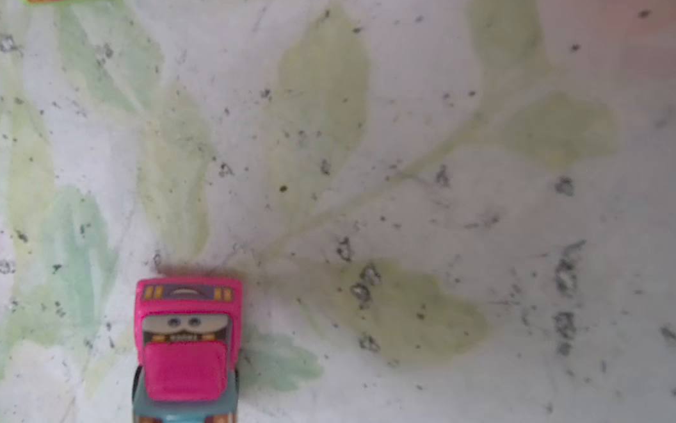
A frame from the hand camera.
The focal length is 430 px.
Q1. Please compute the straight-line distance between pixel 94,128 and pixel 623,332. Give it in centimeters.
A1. 15.4 centimeters

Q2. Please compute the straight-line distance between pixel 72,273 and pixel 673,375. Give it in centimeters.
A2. 17.4 centimeters

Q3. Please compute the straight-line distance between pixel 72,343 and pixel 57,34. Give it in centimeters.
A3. 8.7 centimeters

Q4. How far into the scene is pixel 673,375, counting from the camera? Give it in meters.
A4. 0.148 meters

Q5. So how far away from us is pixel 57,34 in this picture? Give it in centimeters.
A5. 9.7 centimeters

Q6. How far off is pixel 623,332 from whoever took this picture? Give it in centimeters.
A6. 14.2 centimeters

